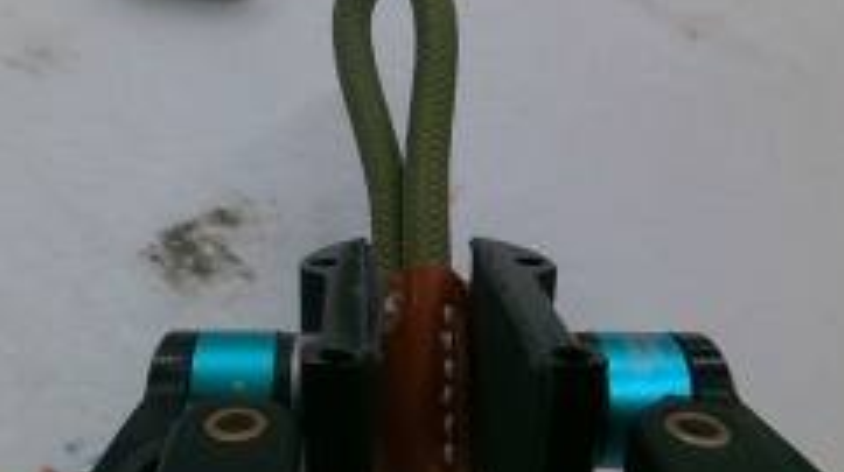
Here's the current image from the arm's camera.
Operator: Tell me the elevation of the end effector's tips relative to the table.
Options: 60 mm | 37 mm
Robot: 37 mm
